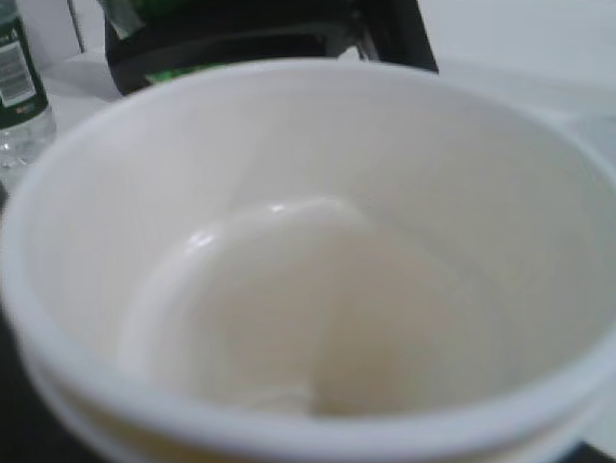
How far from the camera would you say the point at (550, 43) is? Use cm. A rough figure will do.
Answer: approximately 44 cm
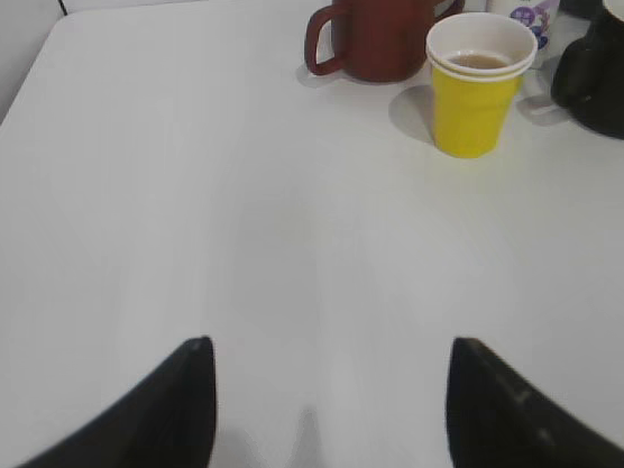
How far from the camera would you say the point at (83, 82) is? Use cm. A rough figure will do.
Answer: approximately 51 cm
